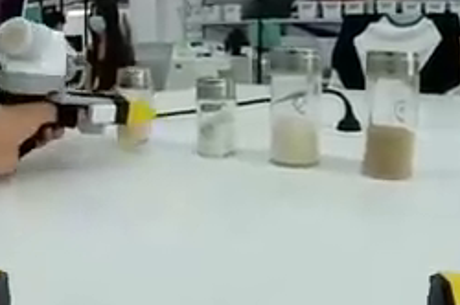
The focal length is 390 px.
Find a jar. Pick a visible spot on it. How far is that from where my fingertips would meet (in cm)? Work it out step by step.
Where the fingertips would meet: pixel (251, 262), depth ≈ 12.8 cm
Jar: pixel (293, 67), depth ≈ 37.5 cm
Forward = object depth - fingertip depth = 37.5 - 12.8 = 24.7 cm
Right of the fingertips ≈ 6.1 cm
Down from the fingertips ≈ -9.2 cm
Total distance = √(forward² + right² + down²) = √(24.7² + 6.1² + (-9.2)²) = 27.1 cm
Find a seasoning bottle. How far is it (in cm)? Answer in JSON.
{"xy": [216, 90], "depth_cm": 42.1}
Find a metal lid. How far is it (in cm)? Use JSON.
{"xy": [383, 63], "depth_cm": 33.0}
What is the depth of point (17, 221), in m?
0.26
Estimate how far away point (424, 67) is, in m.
1.04
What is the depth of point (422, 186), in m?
0.32
